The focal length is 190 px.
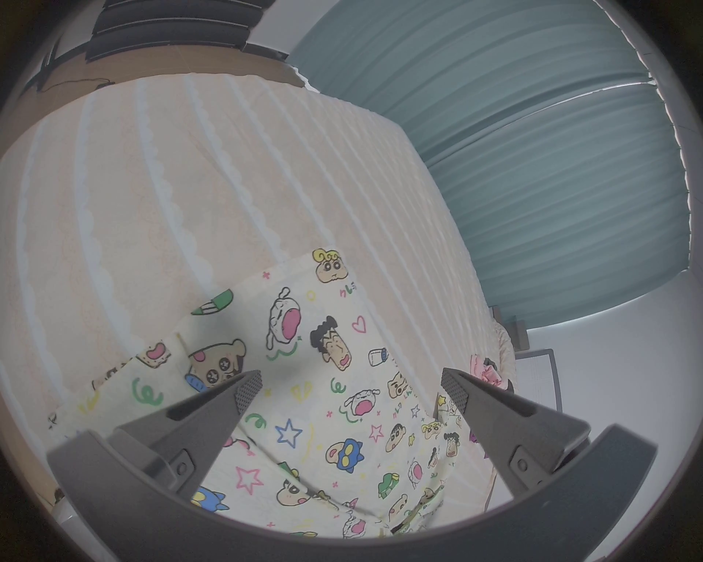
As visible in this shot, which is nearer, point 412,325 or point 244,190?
point 244,190

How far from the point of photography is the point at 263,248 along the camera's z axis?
0.596 ft

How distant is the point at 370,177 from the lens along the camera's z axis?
1.300 ft

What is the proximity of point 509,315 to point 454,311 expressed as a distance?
1564mm

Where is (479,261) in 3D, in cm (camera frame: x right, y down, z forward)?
(105.4, -15.9, 137.3)

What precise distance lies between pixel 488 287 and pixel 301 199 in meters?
1.774

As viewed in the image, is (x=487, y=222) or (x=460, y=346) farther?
(x=487, y=222)

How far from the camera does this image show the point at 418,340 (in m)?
0.346

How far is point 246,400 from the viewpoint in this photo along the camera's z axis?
7.9 cm

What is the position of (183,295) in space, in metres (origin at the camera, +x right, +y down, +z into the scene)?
(-0.132, 0.011, 0.121)

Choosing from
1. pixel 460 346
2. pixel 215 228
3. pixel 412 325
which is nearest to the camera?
pixel 215 228

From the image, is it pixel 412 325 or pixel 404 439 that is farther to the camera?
pixel 412 325

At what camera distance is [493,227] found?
1.174m

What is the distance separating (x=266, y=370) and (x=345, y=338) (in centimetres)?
9.9

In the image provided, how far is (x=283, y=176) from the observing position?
0.737 feet

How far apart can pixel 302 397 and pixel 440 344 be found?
36.4cm

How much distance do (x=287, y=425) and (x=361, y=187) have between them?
1.275 feet

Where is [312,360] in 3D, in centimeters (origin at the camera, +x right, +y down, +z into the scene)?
(-3.8, 8.0, 18.2)

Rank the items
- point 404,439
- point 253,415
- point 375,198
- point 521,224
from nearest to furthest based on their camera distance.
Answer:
1. point 253,415
2. point 404,439
3. point 375,198
4. point 521,224

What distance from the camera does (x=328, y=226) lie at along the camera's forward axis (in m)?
0.257

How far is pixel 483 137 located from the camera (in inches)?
34.69

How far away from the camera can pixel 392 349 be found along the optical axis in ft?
0.922

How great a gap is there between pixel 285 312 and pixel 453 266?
2.227 feet
